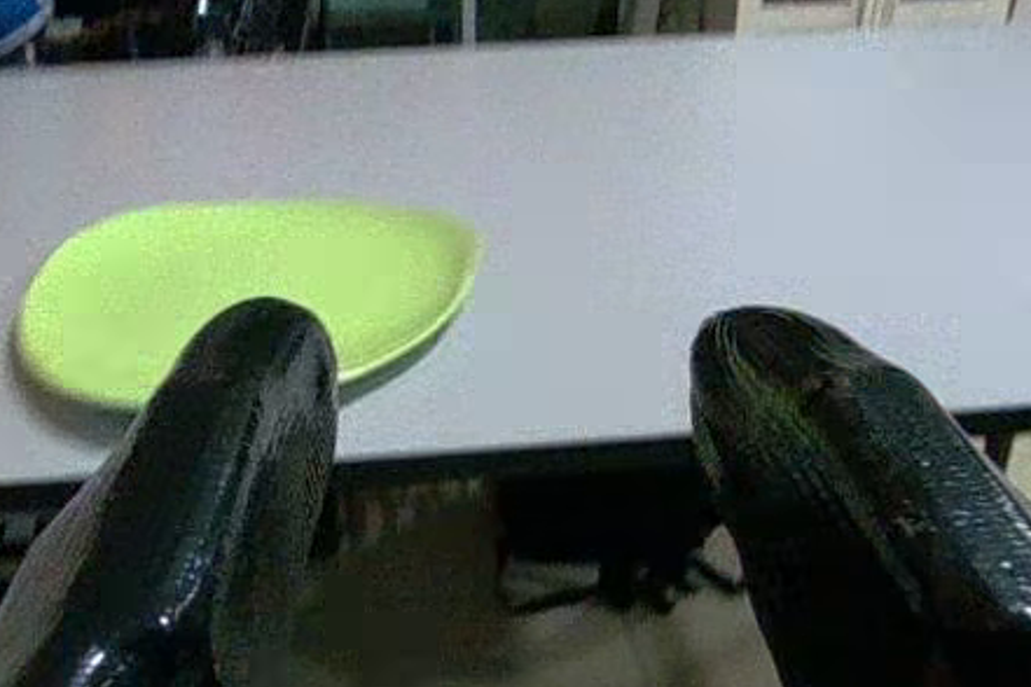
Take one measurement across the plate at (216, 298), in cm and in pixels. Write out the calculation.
True span: about 20.3 cm
Edges: (16, 321), (476, 270)
Span in the image = sqrt((476 - 16)^2 + (321 - 270)^2) = 463 px
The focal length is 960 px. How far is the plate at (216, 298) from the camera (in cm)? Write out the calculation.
Depth = focal length * true span / span in the image = 960 * 20.3 / 463 = 42.1 cm
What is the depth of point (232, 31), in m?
1.127
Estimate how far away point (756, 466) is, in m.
0.084
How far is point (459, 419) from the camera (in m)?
0.351
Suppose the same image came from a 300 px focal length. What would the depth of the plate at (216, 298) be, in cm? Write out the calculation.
Depth = focal length * true span / span in the image = 300 * 20.3 / 463 = 13.2 cm
